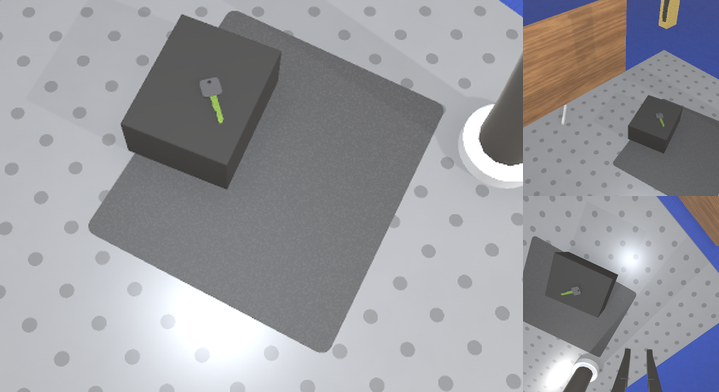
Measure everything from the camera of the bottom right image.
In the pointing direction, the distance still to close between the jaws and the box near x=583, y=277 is 21.5 cm.
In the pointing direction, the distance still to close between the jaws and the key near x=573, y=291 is 21.2 cm.
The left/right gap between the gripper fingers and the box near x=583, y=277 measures 13.2 cm left.
